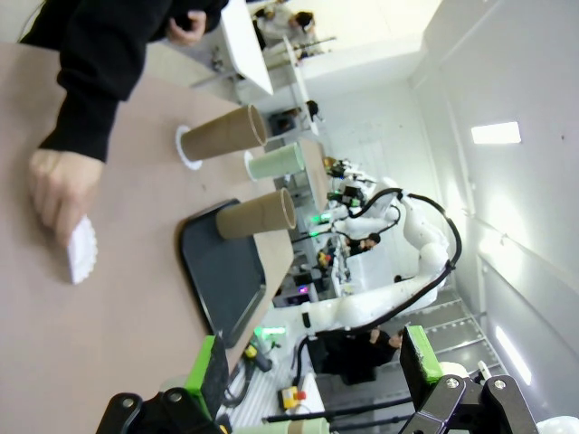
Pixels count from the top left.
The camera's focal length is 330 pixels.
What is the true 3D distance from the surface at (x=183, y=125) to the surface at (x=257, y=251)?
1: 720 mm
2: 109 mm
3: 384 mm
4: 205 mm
3
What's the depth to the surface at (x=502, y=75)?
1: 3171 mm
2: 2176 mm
2
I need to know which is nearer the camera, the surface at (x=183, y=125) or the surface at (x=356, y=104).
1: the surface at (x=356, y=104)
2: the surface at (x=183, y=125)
2
